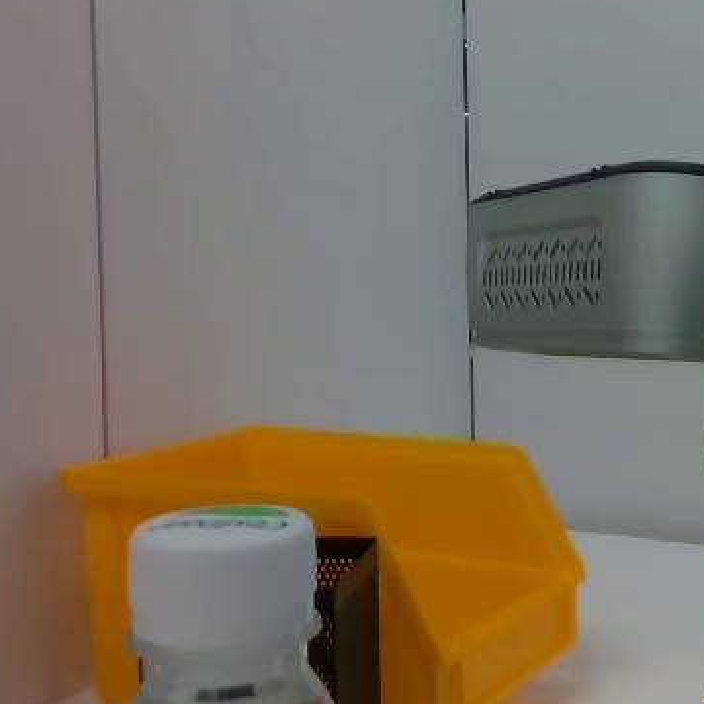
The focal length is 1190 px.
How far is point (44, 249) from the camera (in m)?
0.59
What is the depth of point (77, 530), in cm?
61.4
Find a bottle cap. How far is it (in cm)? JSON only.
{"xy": [221, 575], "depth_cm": 19.3}
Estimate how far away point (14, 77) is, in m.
0.58
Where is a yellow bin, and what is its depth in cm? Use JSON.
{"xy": [484, 572], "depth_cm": 60.8}
